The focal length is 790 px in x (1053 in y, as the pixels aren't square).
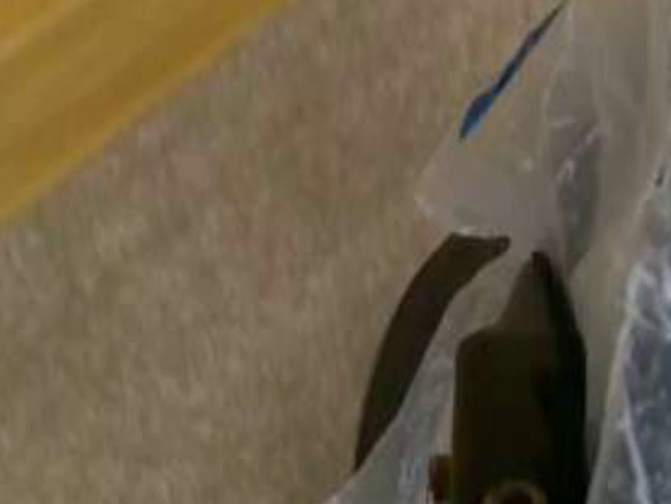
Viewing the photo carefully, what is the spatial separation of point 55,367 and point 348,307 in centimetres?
13.4

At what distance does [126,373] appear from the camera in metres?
0.39

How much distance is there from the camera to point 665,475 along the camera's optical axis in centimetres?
8.4

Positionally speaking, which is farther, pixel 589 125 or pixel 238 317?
pixel 238 317

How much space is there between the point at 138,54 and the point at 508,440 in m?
0.31

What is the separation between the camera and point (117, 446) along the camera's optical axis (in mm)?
380

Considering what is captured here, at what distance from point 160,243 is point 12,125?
0.242 ft

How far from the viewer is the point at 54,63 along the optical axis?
0.36 meters

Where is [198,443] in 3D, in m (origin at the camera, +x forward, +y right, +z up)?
(0.380, -0.062, -0.067)

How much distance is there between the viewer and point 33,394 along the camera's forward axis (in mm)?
386

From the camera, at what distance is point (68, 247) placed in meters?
0.40

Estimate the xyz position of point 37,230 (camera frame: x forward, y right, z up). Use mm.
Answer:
(406, -137, 7)

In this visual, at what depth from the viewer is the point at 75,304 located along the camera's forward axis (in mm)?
397

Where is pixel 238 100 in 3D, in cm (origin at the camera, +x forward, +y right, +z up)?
(42.5, -4.7, 5.7)

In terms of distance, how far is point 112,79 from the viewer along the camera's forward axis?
0.39 meters

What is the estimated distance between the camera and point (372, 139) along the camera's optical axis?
1.383ft

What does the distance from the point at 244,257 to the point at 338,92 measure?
8.3cm

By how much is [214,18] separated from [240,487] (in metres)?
0.17

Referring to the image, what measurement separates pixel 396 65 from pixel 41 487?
0.23m
